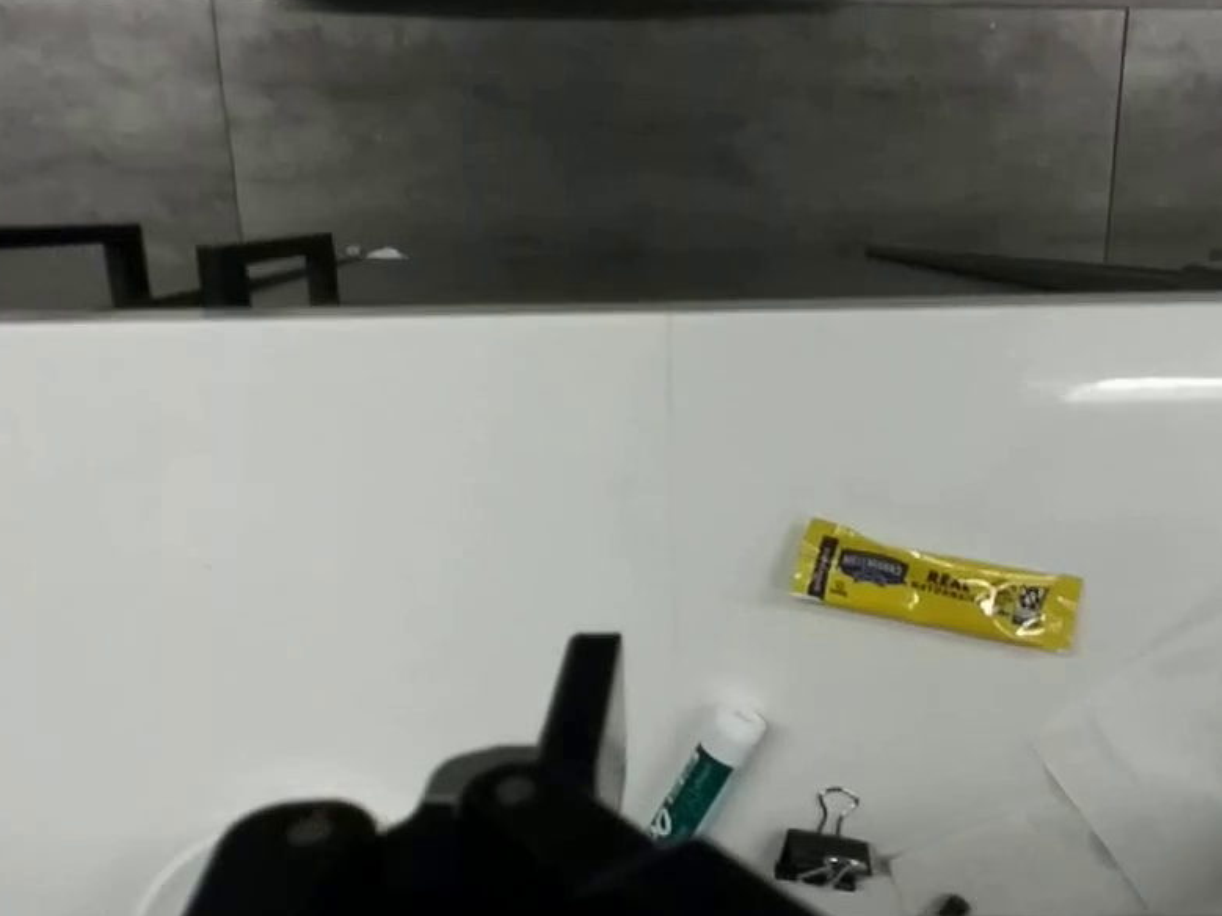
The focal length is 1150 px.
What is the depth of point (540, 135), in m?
1.213
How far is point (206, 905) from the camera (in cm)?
9.9
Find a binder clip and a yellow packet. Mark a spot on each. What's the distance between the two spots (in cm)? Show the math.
Binder clip: pixel (829, 860), depth ≈ 42.9 cm
Yellow packet: pixel (989, 601), depth ≈ 41.1 cm
Offset in the image plane ≈ 11.2 cm
Depth offset = 42.9 - 41.1 = 1.8 cm
Straight-line distance = √(offset in the image plane² + depth offset²) = √(11.2² + 1.8²) = 11.3 cm
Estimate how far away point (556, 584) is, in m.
0.401
